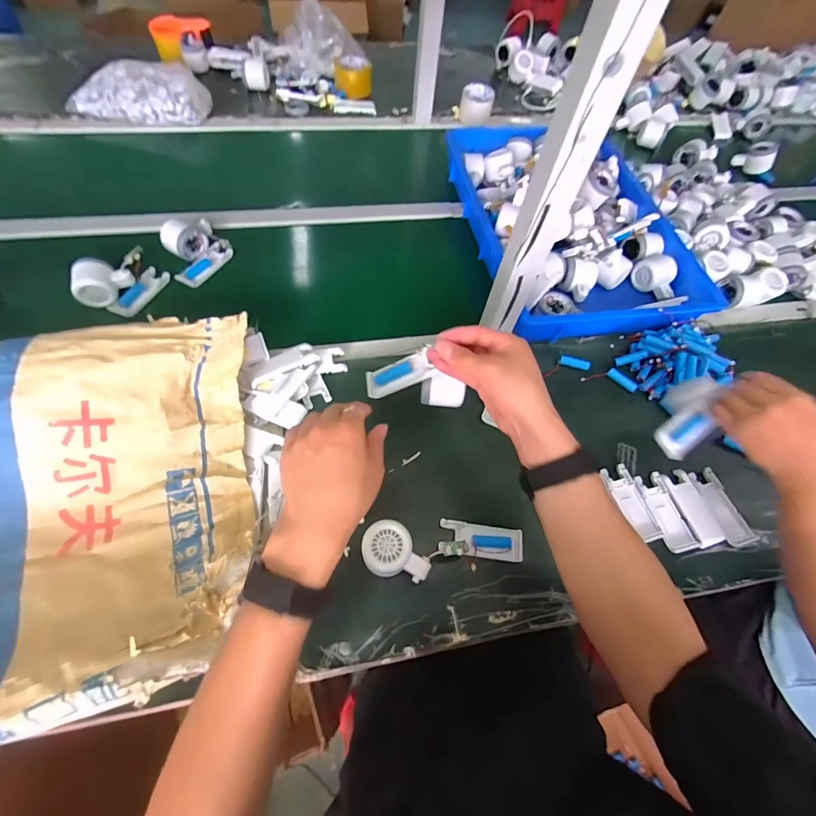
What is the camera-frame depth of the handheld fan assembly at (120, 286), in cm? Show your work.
Edge pixels: (69, 282), (170, 282)
Actual span parallel to the image plane ≈ 16.4 cm
Span in the image = 170 − 69 = 101 px
Focal length ≈ 390 px
Distance from the camera = focal length × actual span / span in the image = 390 × 16.4 / 101 = 63.3 cm
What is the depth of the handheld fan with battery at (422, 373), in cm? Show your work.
Edge pixels: (366, 374), (465, 387)
Actual span parallel to the image plane ≈ 12.4 cm
Span in the image = √((465 − 366)² + (387 − 374)²) = 100 px
Distance from the camera = focal length × actual span / span in the image = 390 × 12.4 / 100 = 48.4 cm
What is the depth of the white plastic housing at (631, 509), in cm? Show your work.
Edge pixels: (603, 468), (648, 543)
Actual span parallel to the image plane ≈ 12.1 cm
Span in the image = √((648 − 603)² + (543 − 468)²) = 87 px
Distance from the camera = focal length × actual span / span in the image = 390 × 12.1 / 87 = 54.2 cm
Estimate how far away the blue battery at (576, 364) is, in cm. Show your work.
Edge pixels: (559, 359), (590, 367)
Actual span parallel to the image plane ≈ 5.4 cm
Span in the image = √((590 − 559)² + (367 − 359)²) = 32 px
Distance from the camera = focal length × actual span / span in the image = 390 × 5.4 / 32 = 65.8 cm
